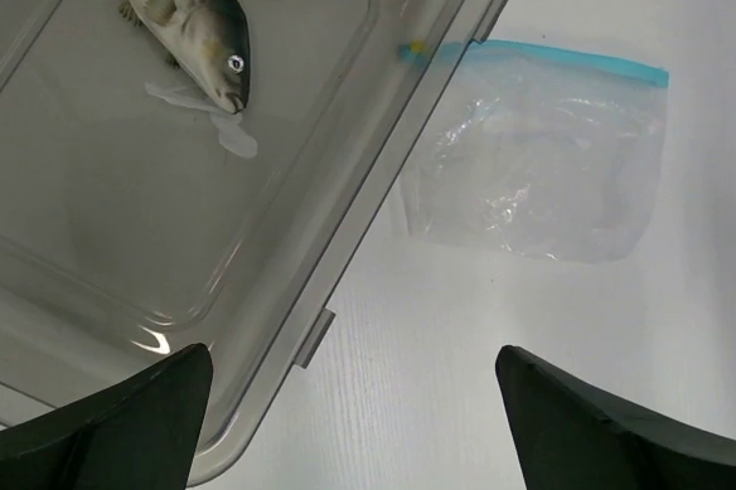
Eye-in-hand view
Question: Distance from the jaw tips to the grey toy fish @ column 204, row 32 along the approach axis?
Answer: approx. 23.2 cm

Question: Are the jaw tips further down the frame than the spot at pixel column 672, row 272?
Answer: yes

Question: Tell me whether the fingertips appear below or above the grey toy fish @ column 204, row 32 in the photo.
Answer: below

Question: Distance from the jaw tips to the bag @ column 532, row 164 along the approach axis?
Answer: approx. 25.3 cm

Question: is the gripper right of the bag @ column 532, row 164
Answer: no

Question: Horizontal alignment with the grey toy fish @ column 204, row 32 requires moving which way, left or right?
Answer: left

